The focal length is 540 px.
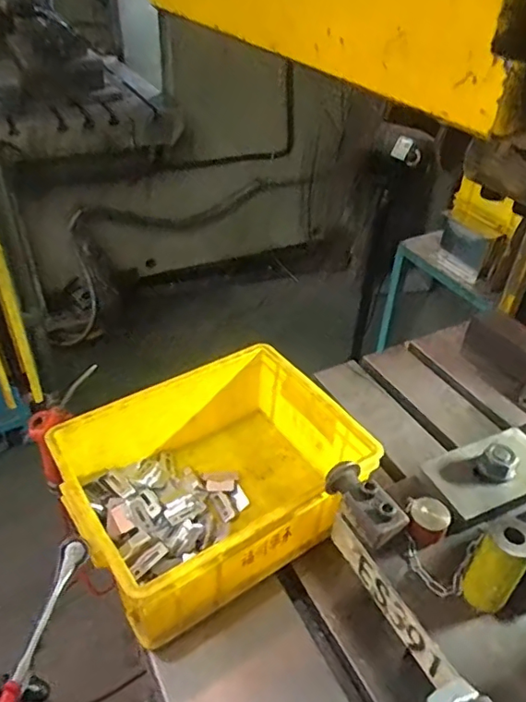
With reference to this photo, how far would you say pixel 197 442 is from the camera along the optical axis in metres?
0.817

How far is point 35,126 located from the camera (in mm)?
2067

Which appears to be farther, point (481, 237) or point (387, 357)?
point (481, 237)

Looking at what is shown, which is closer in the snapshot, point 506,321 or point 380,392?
point 380,392

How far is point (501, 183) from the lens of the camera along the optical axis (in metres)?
0.353

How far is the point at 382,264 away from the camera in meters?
2.204

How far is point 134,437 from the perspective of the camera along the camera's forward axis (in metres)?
0.752

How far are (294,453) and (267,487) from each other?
77mm

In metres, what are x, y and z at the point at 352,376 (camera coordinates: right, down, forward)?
(0.160, 0.046, 0.978)

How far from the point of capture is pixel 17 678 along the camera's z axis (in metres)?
0.485

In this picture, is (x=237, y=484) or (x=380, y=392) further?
(x=380, y=392)

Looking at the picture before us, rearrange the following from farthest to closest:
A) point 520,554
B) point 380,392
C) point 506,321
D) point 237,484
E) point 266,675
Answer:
point 506,321
point 380,392
point 237,484
point 266,675
point 520,554

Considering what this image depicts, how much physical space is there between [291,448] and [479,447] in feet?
0.933

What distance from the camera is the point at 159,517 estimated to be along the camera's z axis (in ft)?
2.202

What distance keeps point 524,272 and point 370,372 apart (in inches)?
19.62

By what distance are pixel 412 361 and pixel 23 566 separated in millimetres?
1473

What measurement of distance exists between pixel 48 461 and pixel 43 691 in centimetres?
35.0

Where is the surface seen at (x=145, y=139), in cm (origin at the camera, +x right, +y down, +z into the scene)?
(-52.9, -95.1, 244.0)

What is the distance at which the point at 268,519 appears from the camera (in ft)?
1.923

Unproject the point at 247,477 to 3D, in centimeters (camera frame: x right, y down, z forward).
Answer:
(-2.2, 17.9, 77.3)

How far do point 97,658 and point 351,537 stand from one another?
4.572 ft

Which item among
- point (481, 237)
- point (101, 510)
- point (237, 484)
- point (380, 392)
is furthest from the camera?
point (481, 237)

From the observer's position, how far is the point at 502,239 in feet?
4.613
